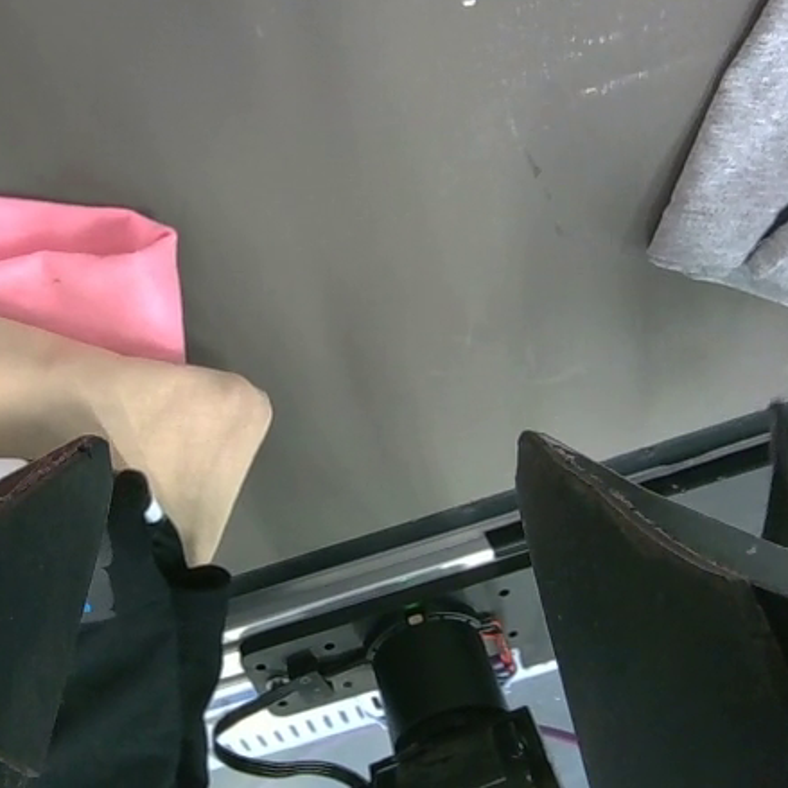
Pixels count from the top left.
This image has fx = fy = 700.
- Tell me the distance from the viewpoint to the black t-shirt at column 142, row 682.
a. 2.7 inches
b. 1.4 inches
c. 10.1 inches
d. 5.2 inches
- c
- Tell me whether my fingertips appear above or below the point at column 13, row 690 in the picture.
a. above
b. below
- a
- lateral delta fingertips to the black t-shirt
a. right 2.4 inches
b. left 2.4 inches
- b
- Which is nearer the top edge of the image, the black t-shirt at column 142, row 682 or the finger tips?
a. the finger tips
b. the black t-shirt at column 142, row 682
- a
